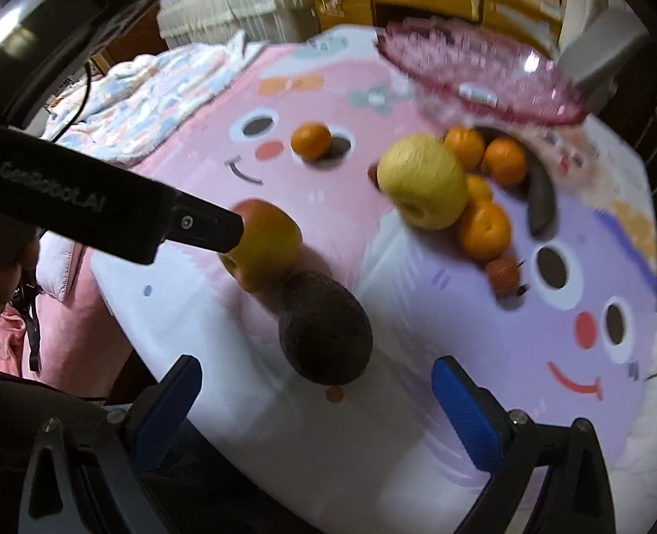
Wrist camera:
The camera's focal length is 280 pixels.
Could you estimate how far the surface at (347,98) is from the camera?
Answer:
about 30.6 cm
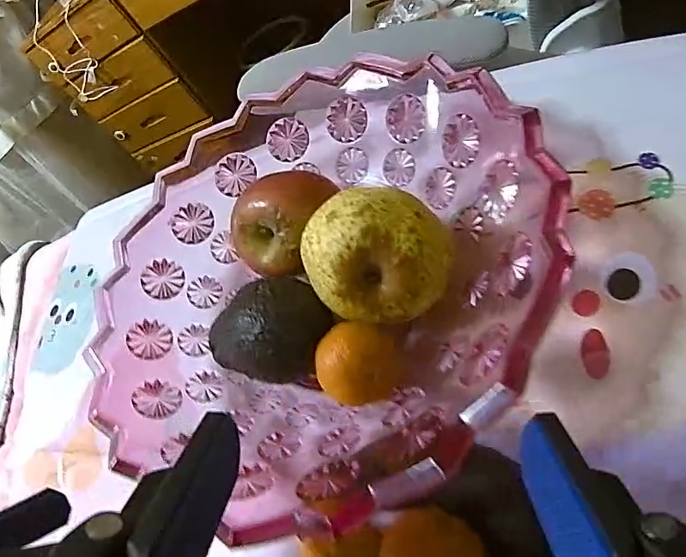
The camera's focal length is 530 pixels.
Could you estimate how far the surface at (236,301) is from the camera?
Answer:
about 27.1 cm
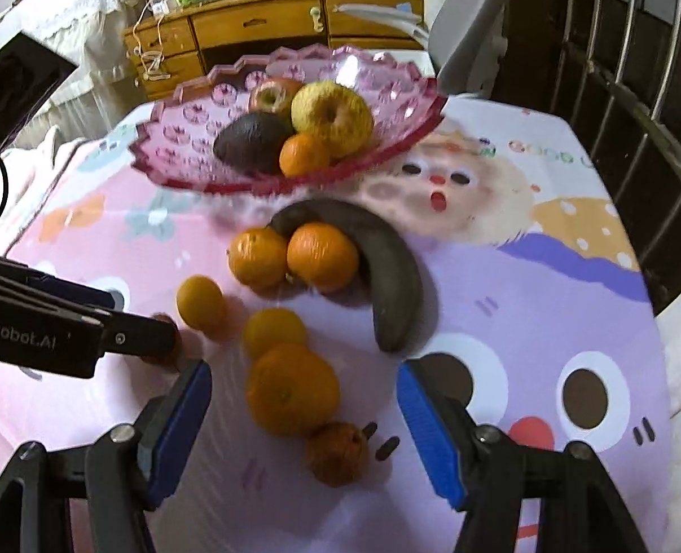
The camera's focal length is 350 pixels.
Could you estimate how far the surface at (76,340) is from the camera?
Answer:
about 8.7 cm
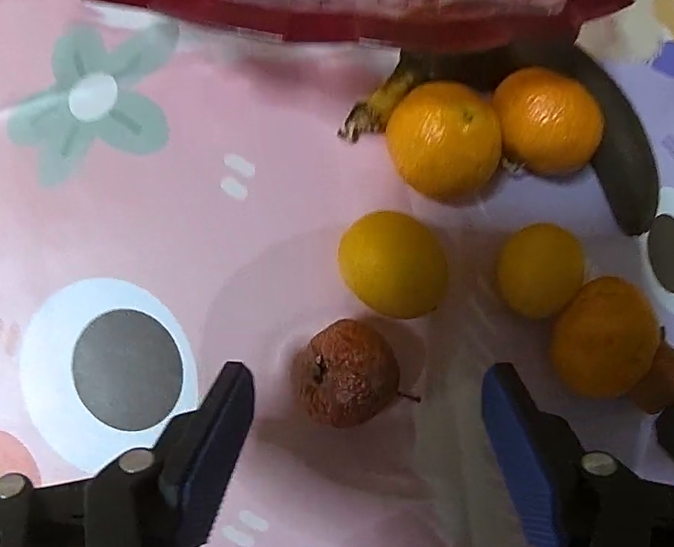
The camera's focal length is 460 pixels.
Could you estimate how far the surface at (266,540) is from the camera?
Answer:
about 14.3 cm
